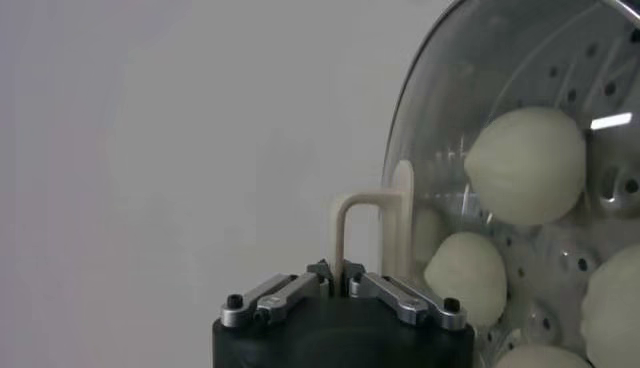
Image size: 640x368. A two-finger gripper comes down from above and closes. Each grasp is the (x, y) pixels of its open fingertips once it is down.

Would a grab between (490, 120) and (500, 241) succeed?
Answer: No

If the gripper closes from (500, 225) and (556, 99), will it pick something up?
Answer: Yes

